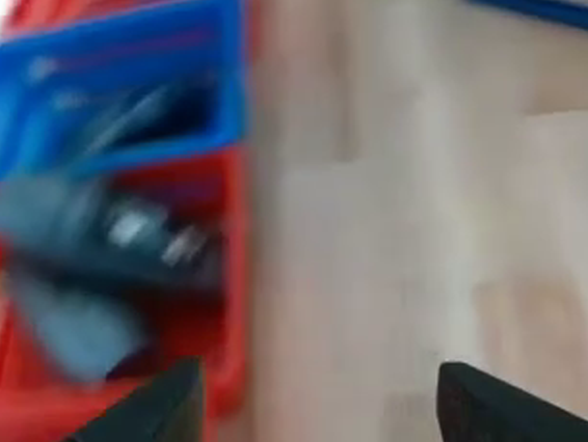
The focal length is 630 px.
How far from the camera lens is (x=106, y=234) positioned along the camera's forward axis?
25.8cm

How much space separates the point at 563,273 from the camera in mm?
272

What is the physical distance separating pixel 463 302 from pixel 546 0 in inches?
7.61

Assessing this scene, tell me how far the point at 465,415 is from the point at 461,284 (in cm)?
19.1

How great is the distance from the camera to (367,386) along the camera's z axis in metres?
0.26

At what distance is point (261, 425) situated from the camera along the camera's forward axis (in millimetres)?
258

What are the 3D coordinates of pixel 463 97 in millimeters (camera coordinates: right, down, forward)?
(89, -64, 342)

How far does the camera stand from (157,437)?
73 mm

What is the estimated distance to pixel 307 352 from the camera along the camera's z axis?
0.896 ft

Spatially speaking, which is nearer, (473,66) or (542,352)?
(542,352)

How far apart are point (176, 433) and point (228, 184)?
0.667ft

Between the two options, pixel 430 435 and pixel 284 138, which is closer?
pixel 430 435

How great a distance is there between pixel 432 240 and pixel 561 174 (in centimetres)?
6.9

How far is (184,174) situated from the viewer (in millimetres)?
281

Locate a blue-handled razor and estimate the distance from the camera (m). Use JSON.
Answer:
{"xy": [550, 8], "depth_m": 0.363}

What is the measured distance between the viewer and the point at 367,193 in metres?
0.32

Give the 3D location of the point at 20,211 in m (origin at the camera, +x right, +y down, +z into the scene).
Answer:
(-0.113, -0.004, 0.253)
